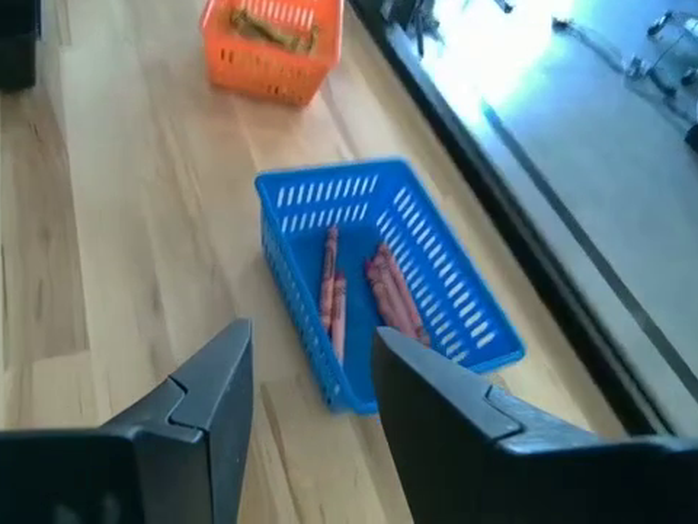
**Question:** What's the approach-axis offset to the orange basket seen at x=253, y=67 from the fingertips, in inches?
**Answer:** 12.7 inches

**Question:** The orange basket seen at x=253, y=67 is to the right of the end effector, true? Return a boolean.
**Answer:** false

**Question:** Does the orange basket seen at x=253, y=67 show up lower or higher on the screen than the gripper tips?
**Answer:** higher

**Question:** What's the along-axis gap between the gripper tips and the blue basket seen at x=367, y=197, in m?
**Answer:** 0.237 meters

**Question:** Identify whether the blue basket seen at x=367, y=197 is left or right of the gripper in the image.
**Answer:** right

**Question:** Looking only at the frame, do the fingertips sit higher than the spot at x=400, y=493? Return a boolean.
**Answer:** true

